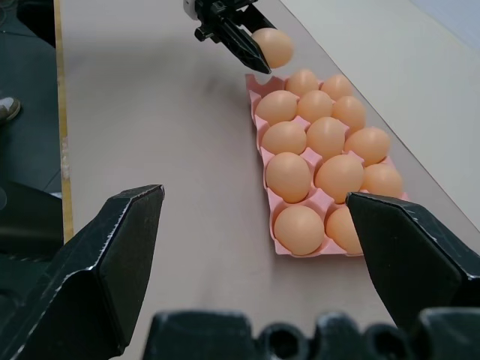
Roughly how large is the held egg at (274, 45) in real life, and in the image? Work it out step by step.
Real span ≈ 4.6 cm
Edges: (263, 28), (286, 63)
Apparent span = sqrt((286 - 263)^2 + (63 - 28)^2) = 42 px
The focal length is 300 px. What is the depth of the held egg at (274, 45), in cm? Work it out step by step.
Distance = focal length * real span / apparent span = 300 * 4.6 / 42 = 32.9 cm
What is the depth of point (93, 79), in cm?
34.9
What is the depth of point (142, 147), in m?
0.30
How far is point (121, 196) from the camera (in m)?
0.08
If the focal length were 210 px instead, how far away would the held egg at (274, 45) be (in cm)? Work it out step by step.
Distance = focal length * real span / apparent span = 210 * 4.6 / 42 = 23.0 cm
